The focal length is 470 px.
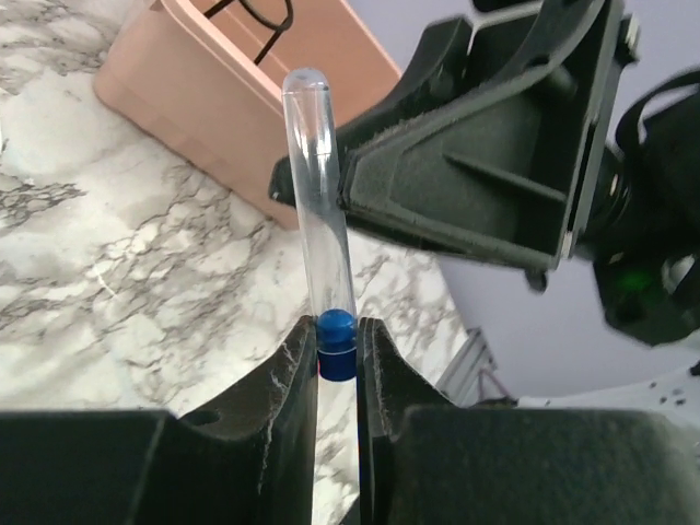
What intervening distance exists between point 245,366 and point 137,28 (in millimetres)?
287

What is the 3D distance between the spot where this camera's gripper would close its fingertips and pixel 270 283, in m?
0.360

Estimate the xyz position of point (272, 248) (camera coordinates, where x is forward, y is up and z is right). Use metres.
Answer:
(0.518, 0.015, -0.083)

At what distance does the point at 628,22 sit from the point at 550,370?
0.777 metres

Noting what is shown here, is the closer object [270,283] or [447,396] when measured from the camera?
[270,283]

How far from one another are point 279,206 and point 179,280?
0.456 feet

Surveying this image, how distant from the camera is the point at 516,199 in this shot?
162mm

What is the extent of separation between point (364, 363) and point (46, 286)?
30.9 centimetres

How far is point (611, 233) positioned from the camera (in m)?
0.230

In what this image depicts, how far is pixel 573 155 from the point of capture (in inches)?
6.15

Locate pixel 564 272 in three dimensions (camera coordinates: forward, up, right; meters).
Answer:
(0.773, -0.017, 0.358)

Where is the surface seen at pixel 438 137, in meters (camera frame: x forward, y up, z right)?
(0.137, 0.036, 0.026)

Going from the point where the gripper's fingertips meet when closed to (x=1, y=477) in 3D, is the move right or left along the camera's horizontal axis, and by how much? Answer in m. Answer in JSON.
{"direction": "left", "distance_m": 0.021}

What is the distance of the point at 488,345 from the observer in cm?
89.1

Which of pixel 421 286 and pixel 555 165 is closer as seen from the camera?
pixel 555 165

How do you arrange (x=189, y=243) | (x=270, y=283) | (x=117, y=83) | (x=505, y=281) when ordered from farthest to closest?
(x=505, y=281)
(x=270, y=283)
(x=189, y=243)
(x=117, y=83)

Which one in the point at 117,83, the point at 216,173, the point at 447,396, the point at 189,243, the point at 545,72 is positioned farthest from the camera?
the point at 447,396

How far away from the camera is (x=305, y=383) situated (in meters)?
0.095

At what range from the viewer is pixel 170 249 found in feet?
1.360

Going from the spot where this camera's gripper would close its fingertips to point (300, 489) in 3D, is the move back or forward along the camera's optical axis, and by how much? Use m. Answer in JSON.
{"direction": "back", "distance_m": 0.065}

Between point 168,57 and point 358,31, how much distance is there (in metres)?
0.251

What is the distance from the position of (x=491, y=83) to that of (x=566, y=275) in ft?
2.313

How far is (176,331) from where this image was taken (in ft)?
1.301

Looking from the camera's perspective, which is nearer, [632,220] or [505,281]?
[632,220]

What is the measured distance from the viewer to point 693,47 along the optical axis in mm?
606

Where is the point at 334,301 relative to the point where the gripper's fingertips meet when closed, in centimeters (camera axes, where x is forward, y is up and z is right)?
(-2.0, 1.0, -0.2)

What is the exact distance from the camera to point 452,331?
0.813 meters
